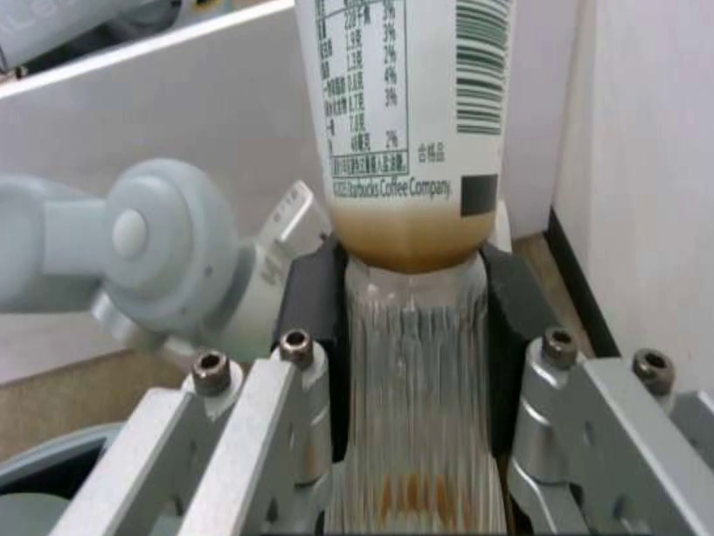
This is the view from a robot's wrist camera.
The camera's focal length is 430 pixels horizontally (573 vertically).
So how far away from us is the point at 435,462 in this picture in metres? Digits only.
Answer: 0.105
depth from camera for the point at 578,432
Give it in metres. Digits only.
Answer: 0.078
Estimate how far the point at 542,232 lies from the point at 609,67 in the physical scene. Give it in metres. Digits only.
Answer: 0.329
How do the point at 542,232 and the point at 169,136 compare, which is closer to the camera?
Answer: point at 169,136
